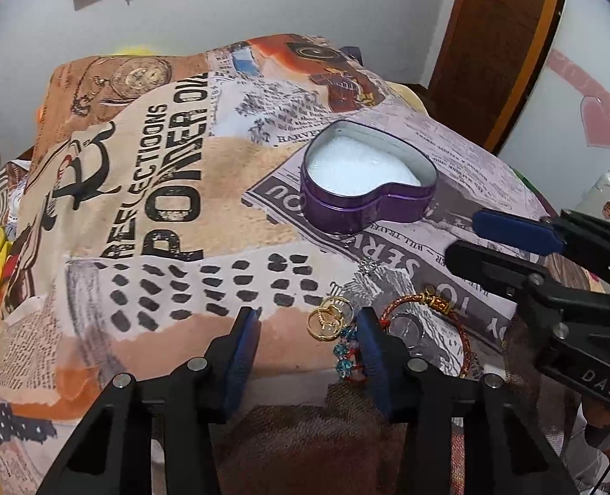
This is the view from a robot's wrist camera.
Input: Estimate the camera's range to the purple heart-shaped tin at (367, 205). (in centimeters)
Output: 16.1 cm
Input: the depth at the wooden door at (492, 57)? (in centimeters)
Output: 105.8 cm
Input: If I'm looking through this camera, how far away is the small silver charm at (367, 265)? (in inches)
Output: 6.2 in
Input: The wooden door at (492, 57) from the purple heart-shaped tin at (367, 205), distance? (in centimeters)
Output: 193.9 cm
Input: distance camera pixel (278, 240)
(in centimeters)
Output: 16.9 cm
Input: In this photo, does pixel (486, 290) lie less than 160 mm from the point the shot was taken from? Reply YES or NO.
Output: YES
